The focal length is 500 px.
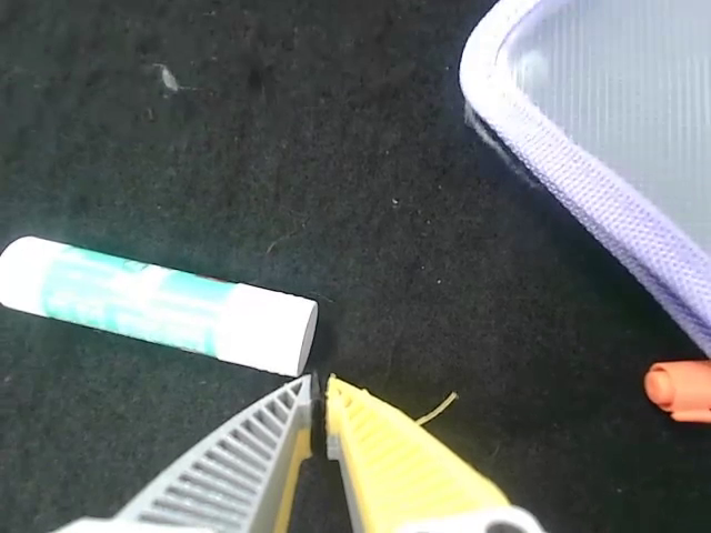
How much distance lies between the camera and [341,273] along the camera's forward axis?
0.514ft

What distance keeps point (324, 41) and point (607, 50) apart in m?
0.092

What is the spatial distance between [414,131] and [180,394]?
0.112 m

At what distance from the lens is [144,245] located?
0.551 feet

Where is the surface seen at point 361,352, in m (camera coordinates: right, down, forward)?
(0.005, 0.027, 0.152)

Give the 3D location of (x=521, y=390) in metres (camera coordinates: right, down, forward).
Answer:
(0.051, 0.037, 0.147)

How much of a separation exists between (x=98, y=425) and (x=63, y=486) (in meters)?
0.020

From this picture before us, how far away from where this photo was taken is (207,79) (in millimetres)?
175

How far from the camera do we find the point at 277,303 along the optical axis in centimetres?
13.8

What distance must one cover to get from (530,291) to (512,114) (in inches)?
2.12

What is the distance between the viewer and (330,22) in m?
0.174

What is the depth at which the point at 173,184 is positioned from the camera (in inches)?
6.74

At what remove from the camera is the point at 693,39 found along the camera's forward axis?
16.0 centimetres

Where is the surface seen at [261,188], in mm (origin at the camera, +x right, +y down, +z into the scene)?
(-27, -24, 167)

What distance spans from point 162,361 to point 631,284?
0.469 ft

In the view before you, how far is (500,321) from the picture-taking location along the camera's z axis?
0.150 meters

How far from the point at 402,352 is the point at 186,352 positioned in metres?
0.067

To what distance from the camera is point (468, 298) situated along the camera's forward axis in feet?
0.498
